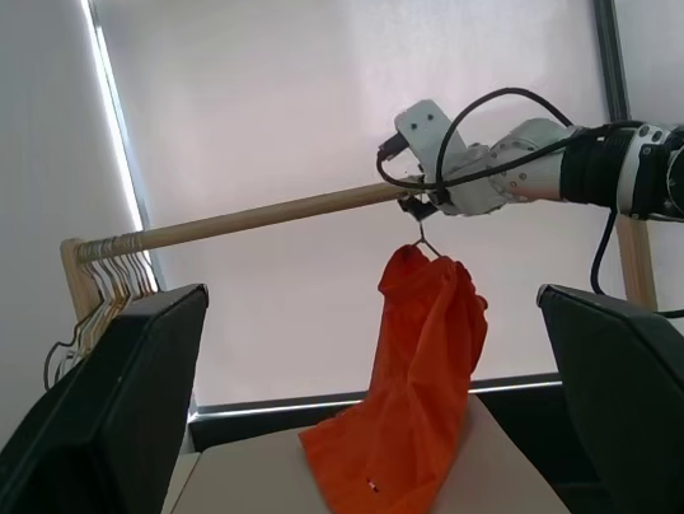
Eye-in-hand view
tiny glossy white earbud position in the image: Not visible.
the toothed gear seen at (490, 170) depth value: Not visible.
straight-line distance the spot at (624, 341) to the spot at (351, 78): 49 in.
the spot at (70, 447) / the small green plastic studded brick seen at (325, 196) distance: Small green plastic studded brick not found.
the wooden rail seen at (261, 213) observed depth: 28 in.
